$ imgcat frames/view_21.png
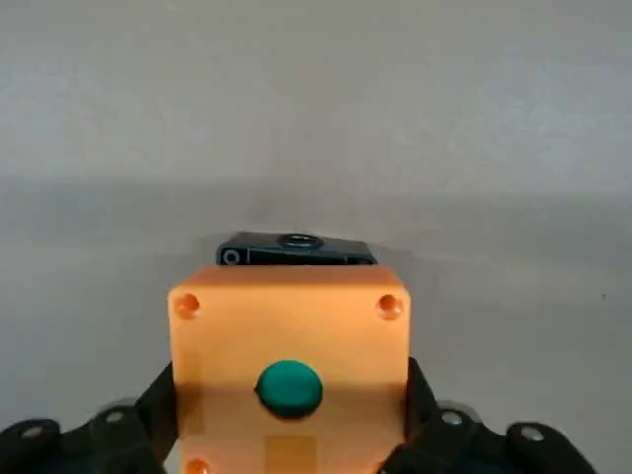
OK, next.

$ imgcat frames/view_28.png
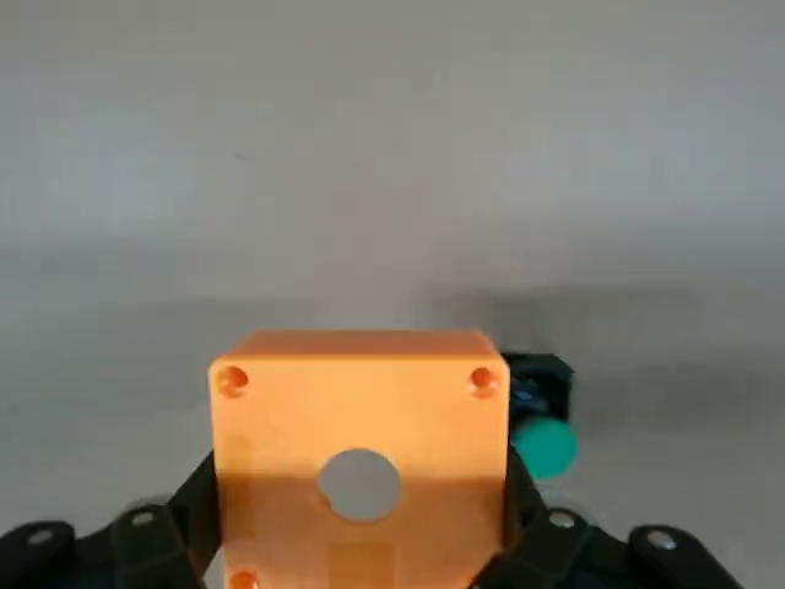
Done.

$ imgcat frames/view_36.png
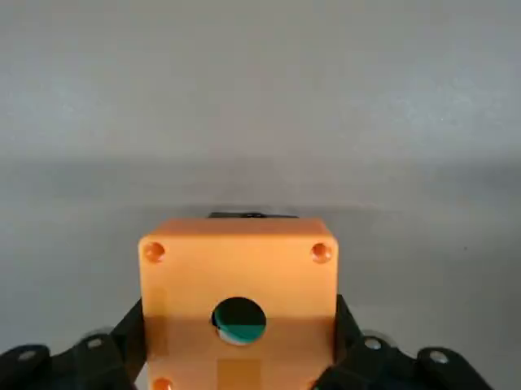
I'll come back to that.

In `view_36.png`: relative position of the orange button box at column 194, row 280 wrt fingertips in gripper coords Left by 17 millimeters; up by 24 millimeters; back by 33 millimeters.
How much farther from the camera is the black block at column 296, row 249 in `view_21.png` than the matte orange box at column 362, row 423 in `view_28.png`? 50 millimeters.
